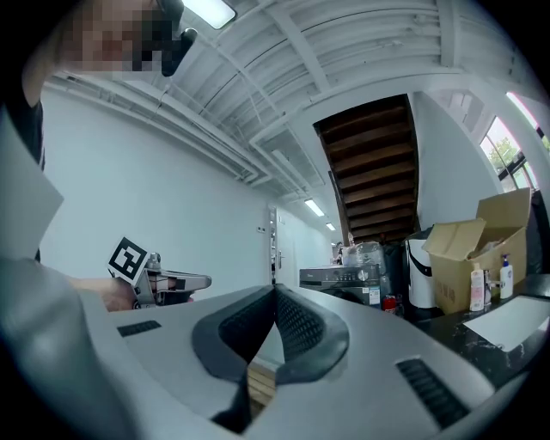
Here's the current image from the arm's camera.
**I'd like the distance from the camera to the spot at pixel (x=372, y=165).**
The depth is 1.47 m.

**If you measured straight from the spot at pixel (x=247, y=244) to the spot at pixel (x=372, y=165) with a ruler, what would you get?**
roughly 2.15 m

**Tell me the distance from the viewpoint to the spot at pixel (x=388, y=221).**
The depth is 1.92 m.

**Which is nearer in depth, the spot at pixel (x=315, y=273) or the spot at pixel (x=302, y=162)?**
Looks like the spot at pixel (x=315, y=273).

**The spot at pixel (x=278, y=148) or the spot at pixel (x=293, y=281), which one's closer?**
The nearer one is the spot at pixel (x=278, y=148).

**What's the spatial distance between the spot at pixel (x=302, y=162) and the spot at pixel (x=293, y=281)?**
Roughly 2.42 m in a straight line.

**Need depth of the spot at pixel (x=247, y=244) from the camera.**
It's about 1.92 m away.

